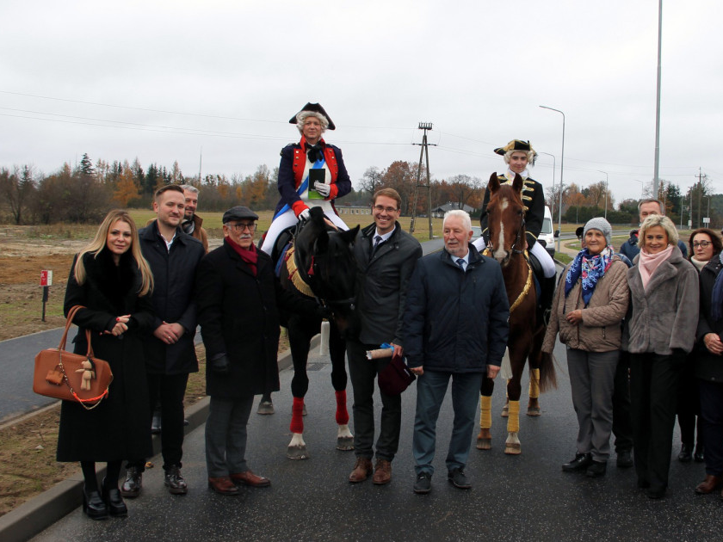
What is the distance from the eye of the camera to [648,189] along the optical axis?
76.1m

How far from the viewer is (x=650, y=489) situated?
184 inches

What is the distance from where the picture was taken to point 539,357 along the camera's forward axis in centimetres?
637

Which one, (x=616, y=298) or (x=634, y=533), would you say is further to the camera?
(x=616, y=298)

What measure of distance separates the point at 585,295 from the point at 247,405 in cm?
286

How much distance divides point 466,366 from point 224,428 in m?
1.88

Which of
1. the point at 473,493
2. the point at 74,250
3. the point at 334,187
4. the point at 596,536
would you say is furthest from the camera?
the point at 74,250

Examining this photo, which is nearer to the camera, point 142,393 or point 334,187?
point 142,393

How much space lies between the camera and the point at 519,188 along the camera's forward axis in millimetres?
5804

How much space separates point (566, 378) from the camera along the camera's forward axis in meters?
8.71

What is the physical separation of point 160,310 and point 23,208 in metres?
50.6

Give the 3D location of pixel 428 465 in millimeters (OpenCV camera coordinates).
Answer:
(507, 1471, 4900)

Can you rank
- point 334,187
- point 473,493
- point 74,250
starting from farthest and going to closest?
point 74,250 > point 334,187 > point 473,493

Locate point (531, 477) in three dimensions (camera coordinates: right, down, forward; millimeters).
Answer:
(1355, 1645, 5090)

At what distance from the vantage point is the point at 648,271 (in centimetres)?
491

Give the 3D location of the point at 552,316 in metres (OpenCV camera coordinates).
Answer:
(1.66, 0.40, 5.56)

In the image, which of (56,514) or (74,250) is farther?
(74,250)

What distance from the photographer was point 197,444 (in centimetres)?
618

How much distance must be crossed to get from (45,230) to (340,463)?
43.0m

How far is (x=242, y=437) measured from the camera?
16.9 ft

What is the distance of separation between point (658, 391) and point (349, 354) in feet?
7.97

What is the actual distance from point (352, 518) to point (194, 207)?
3997mm

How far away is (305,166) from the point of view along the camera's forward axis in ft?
22.0
